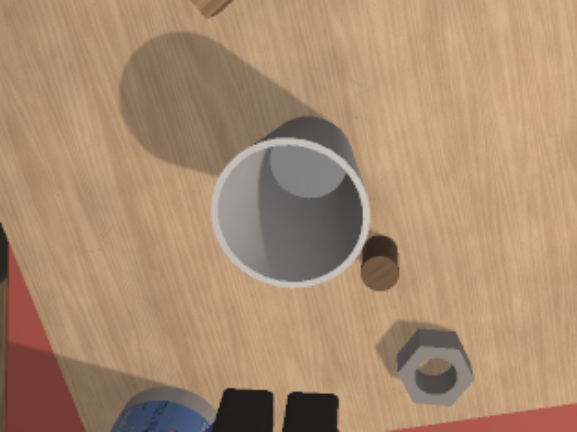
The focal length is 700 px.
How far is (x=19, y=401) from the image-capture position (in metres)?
0.47

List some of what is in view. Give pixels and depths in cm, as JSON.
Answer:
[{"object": "cylinder", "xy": [380, 262], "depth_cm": 37.1}, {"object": "nut", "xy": [440, 383], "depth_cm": 41.6}, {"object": "cup", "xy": [292, 205], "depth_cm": 38.0}]

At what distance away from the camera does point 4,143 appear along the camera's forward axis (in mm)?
406

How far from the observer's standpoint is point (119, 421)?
431 millimetres

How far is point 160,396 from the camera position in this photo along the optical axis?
441 mm

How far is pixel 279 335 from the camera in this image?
42.8 cm

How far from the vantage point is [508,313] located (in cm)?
40.5

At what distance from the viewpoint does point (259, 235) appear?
0.34 metres
